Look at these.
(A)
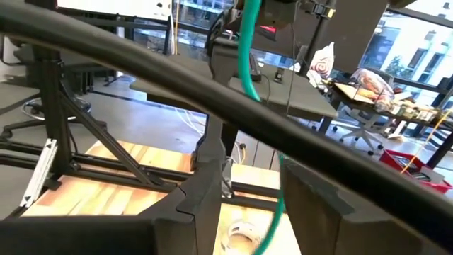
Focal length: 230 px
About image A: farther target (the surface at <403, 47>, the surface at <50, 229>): the surface at <403, 47>
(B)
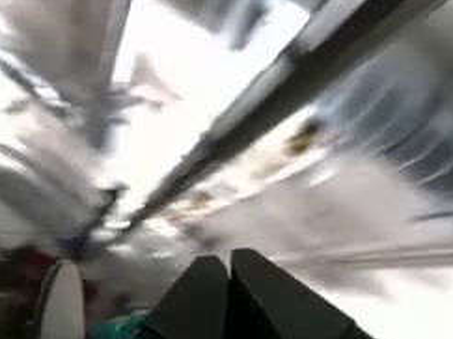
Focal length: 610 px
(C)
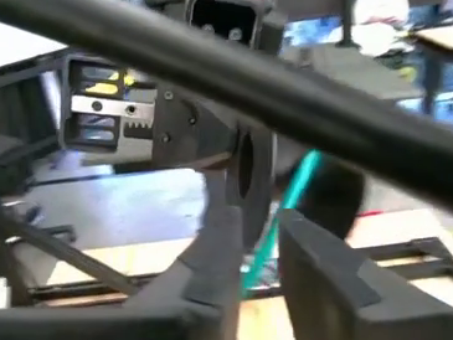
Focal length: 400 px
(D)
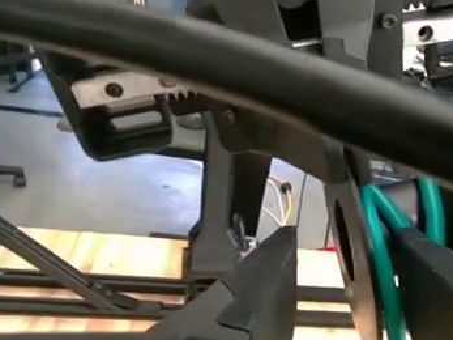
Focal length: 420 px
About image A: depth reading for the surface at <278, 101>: 830 millimeters
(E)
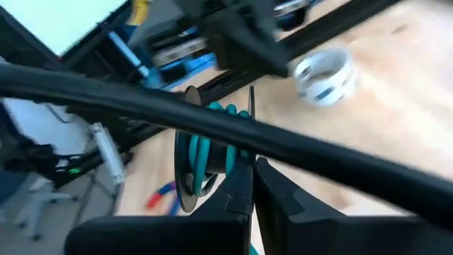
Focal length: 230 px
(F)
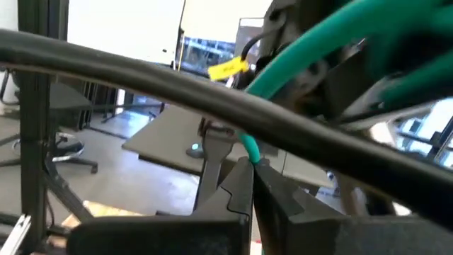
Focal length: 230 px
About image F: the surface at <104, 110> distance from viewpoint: 3055 millimeters
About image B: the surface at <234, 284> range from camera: 90 millimeters
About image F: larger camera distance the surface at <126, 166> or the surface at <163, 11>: the surface at <163, 11>
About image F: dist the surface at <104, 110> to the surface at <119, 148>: 857 millimeters
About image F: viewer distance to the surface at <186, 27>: 3180 millimeters
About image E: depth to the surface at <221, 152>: 120 millimeters
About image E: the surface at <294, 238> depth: 54 millimeters
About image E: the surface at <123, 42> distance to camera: 2797 millimeters
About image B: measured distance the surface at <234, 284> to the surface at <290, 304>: 11 millimeters
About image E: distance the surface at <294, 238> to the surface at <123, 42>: 3246 millimeters
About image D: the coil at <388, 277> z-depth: 96 millimeters
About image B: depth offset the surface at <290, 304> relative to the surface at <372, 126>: -2783 millimeters
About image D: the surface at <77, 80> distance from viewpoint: 161 millimeters
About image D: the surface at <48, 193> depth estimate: 2220 millimeters
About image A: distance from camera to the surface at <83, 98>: 2516 millimeters
